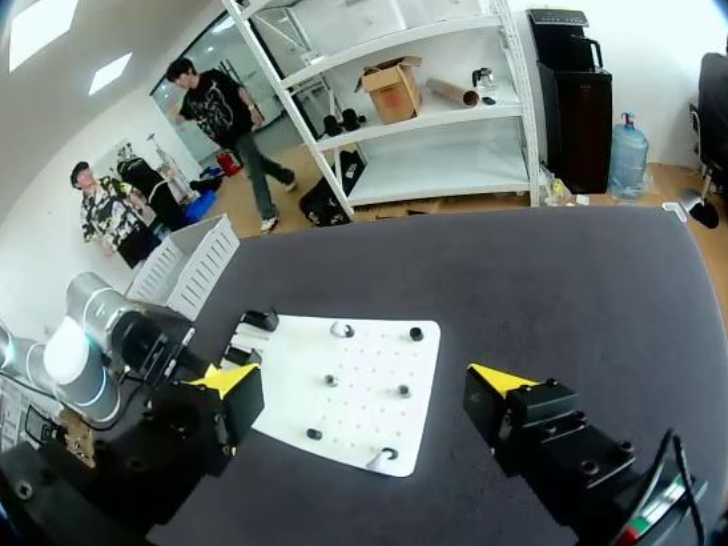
- What's the z-distance of the spot at x=413, y=398 from the camera?
- Close to 241 mm.
- Which sits closer to the camera, the board at pixel x=362, y=401 or the spot at x=341, y=297, in this frame?
- The board at pixel x=362, y=401 is closer to the camera.
- Guess how far the spot at x=340, y=173 is from the lens.
- I'd say 1687 mm.
- distance camera the spot at x=245, y=83
- Roughly 2753 mm.
